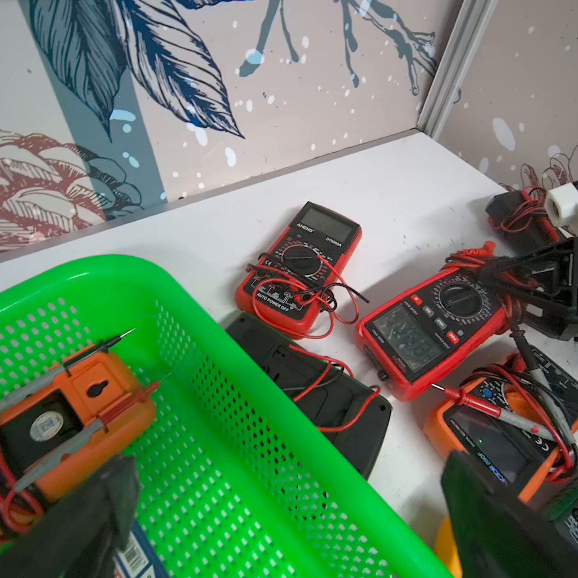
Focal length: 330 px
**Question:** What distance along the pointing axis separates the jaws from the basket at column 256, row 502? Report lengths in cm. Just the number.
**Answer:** 9.1

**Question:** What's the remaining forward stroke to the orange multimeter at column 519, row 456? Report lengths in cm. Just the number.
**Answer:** 11.0

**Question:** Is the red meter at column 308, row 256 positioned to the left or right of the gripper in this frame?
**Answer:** right

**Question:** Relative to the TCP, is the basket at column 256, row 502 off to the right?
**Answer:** no

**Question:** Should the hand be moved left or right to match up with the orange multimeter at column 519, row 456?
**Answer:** right

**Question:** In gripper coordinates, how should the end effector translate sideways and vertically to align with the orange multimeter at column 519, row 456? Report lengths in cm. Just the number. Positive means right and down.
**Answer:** 18.3, 14.5

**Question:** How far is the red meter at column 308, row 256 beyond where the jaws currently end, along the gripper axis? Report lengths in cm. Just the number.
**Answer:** 28.7

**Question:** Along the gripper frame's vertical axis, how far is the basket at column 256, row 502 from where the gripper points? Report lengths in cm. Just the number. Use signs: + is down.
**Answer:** 17.0

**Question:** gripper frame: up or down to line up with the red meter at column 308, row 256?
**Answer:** down

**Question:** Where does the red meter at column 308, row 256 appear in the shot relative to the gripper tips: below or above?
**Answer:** above

